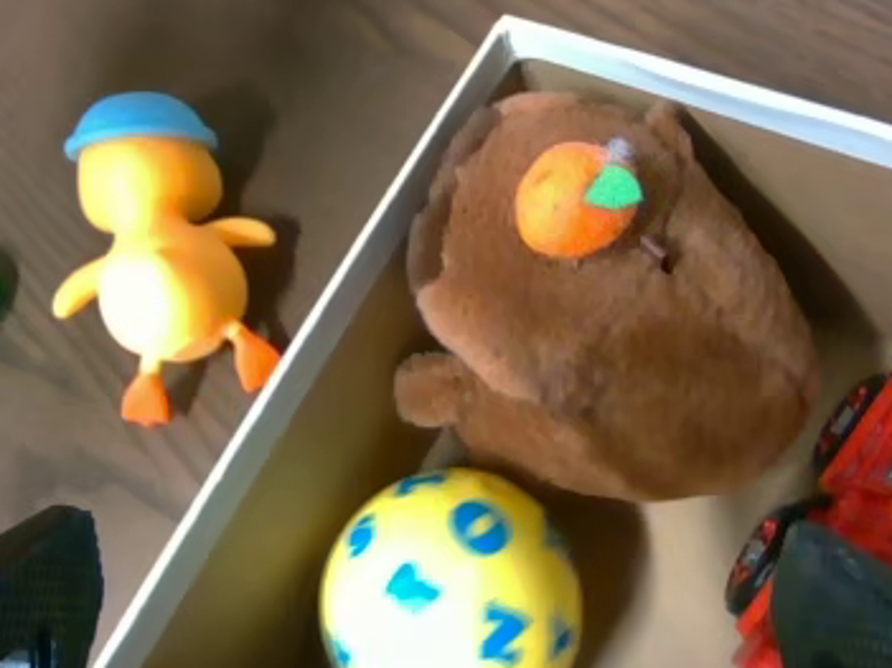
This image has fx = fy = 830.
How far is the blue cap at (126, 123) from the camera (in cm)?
29.3
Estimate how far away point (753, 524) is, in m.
0.23
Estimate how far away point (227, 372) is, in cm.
29.9
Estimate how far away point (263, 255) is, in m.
0.31
